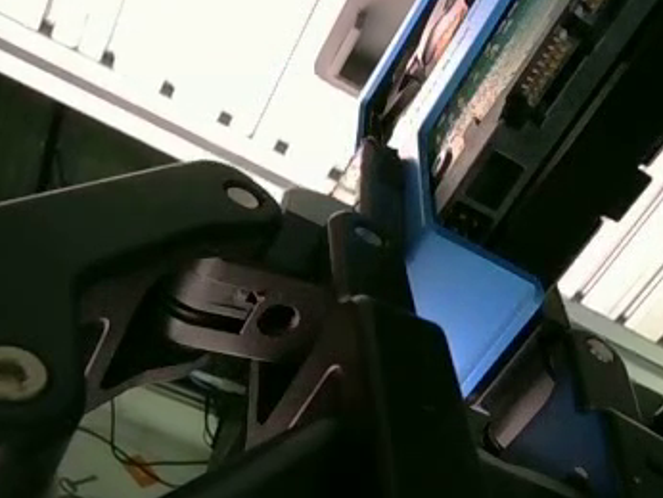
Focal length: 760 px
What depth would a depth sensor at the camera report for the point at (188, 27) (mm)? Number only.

476

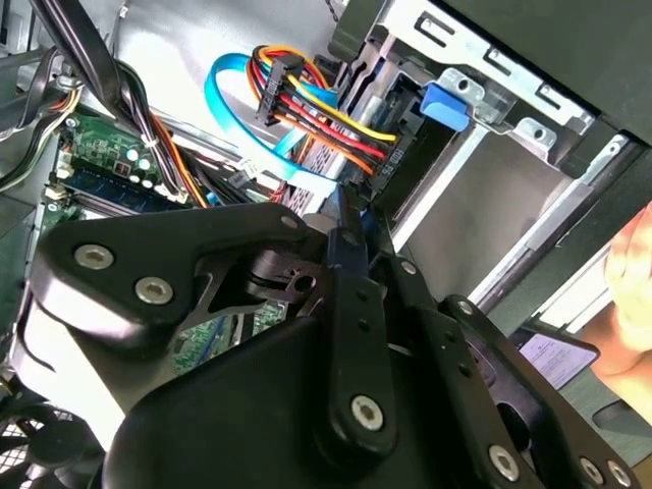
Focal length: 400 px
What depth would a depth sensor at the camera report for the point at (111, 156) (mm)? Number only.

285

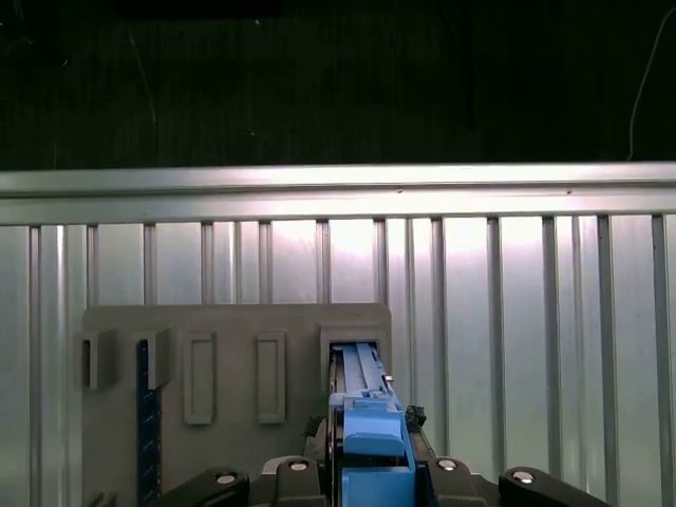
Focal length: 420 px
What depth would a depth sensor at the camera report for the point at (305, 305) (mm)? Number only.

280

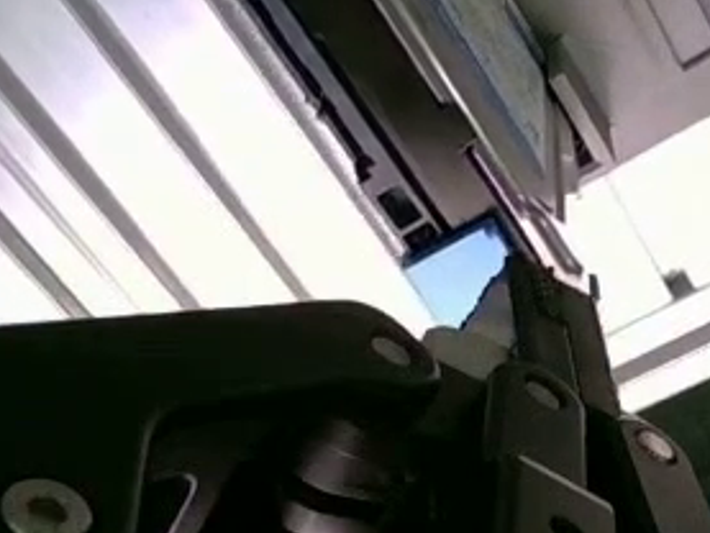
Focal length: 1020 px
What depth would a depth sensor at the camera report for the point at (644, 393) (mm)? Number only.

377

